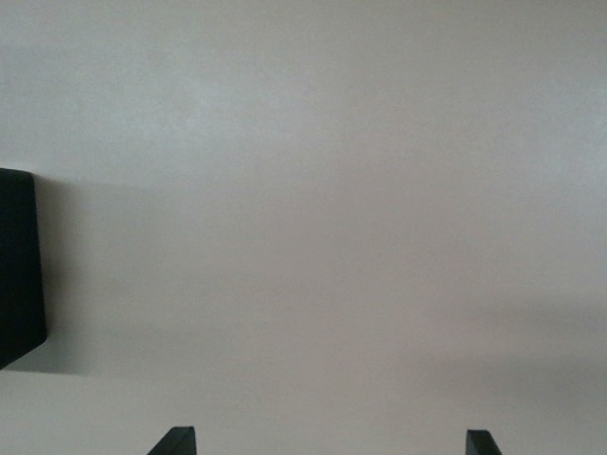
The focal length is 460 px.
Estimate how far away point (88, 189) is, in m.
0.55
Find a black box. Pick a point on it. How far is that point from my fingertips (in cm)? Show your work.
Where the fingertips would meet: pixel (336, 441), depth: about 16.4 cm
Black box: pixel (14, 307), depth: about 52.4 cm
Ahead = object depth - fingertip depth = 52.4 - 16.4 = 36.0 cm
Right of the fingertips: about -39.5 cm
Down from the fingertips: about -2.2 cm
Straight-line distance = sqrt(ahead^2 + right^2 + down^2) = sqrt(36.0^2 + (-39.5)^2 + (-2.2)^2) = 53.5 cm
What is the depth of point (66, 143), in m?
0.54
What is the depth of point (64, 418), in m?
0.61
